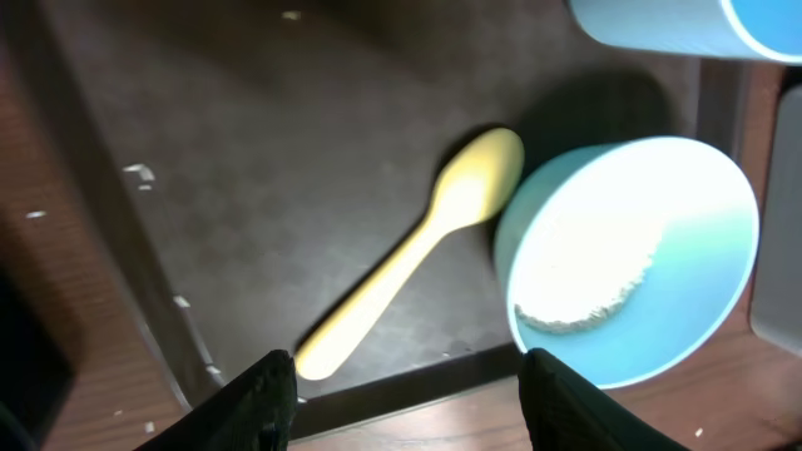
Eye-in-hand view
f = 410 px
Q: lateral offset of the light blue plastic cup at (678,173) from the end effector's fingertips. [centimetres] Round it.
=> Maybe 12 centimetres right.
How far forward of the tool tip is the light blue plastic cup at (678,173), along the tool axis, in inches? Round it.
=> 4 inches.
